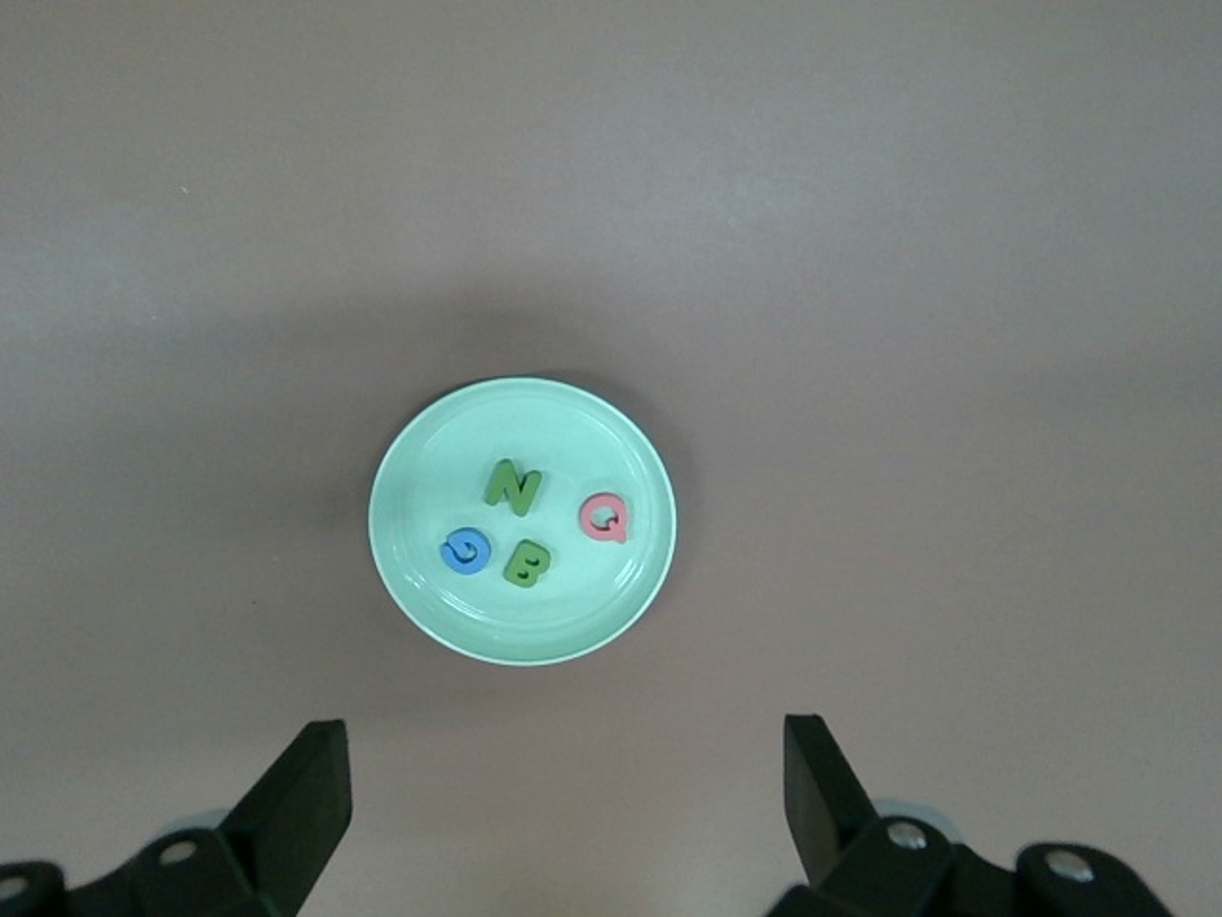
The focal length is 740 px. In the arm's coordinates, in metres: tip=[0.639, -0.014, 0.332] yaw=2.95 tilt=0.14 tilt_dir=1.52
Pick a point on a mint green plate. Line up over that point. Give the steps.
Mint green plate: pixel (558, 430)
Going straight down, the gripper lands at: (582, 425)
Error right in the picture ≈ -0.016 m
Error up in the picture ≈ -0.003 m
Picture right, in the arm's axes = (cos(yaw), sin(yaw)) = (cos(2.95), sin(2.95)) = (-0.982, 0.190)
Picture up, in the arm's axes = (-sin(yaw), cos(yaw)) = (-0.190, -0.982)
Move = error right × picture right + error up × picture up = -0.016 × (-0.982, 0.190) + (-0.003) × (-0.190, -0.982) = (0.016, 0.000) m
Target = tip + move = (0.639, -0.014) + (0.016, 0.000) = (0.655, -0.014) m
Length of the move = √(0.016² + 0.000²) = 0.016 m
Already lined up (within 0.02 m)? 0.016 < 0.02, so yes
